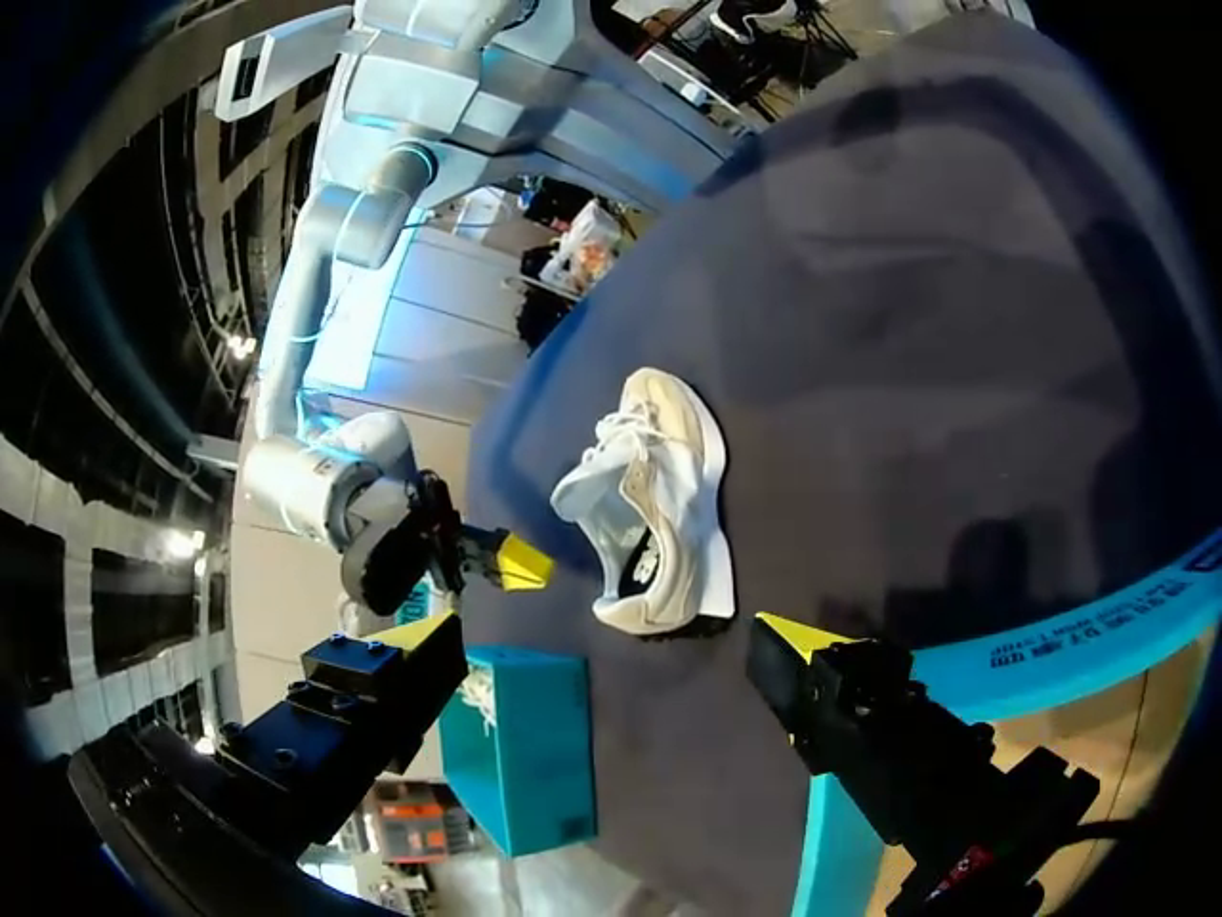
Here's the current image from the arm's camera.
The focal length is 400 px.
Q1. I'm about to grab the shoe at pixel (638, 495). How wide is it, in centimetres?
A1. 15.2

